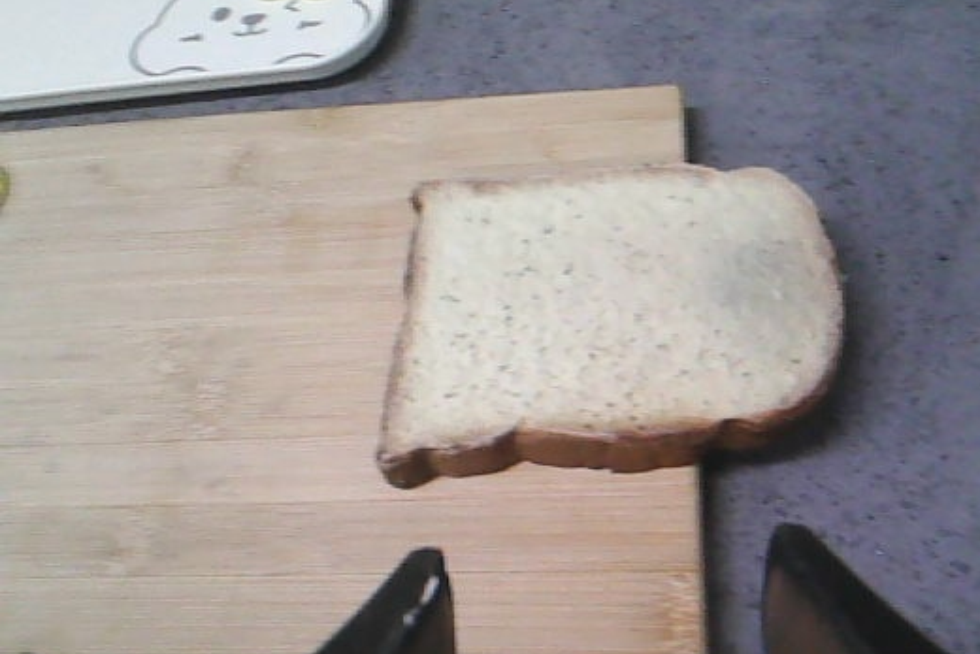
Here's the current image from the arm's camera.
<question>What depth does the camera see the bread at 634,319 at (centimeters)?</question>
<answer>Around 28.2 cm</answer>
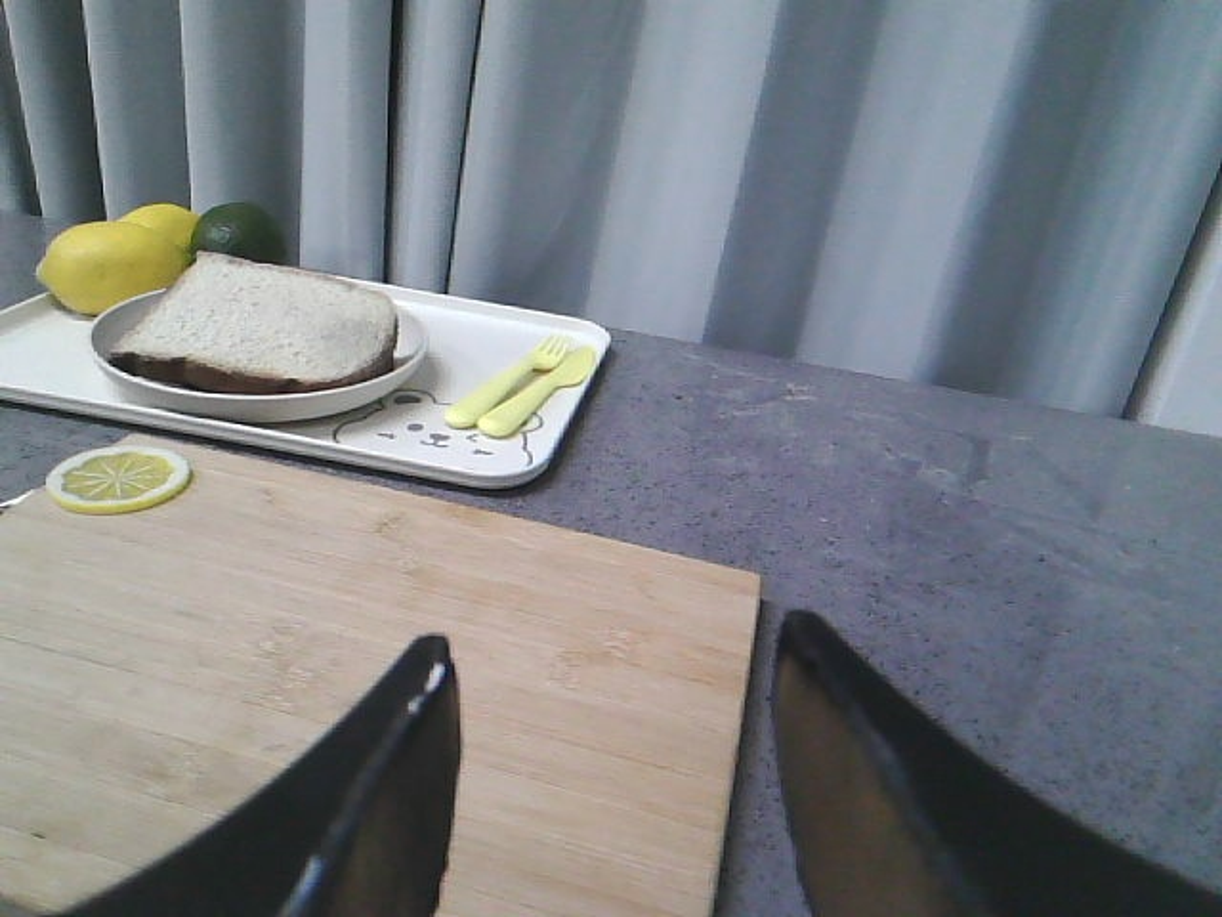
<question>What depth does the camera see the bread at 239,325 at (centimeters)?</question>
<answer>Around 54.2 cm</answer>
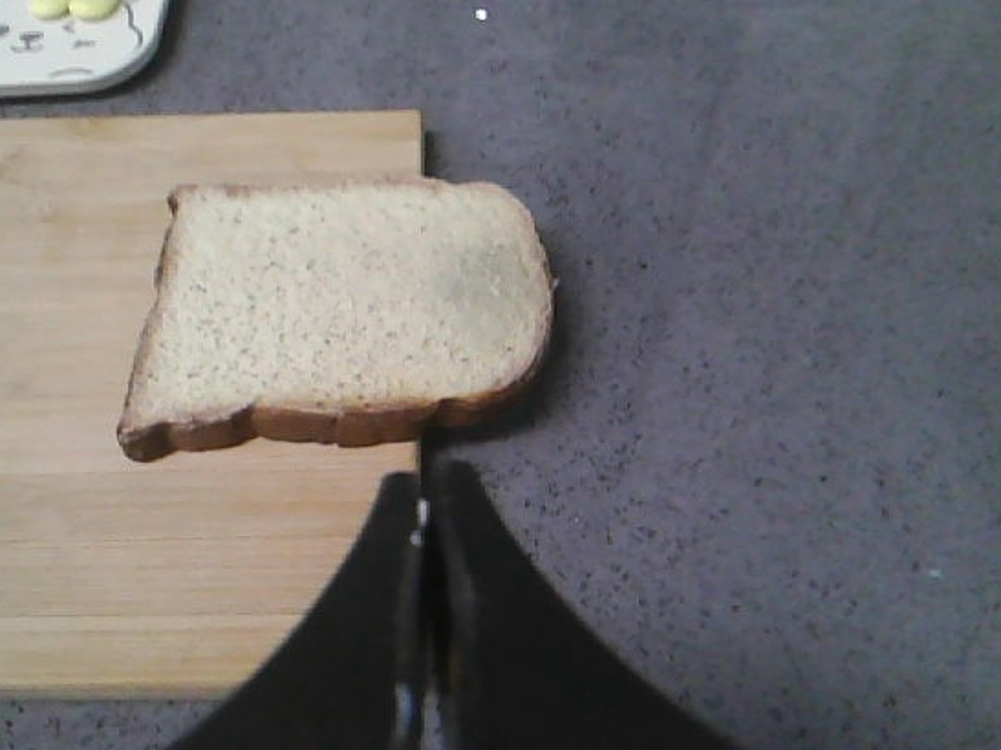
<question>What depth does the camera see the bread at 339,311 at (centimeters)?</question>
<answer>Around 30.2 cm</answer>
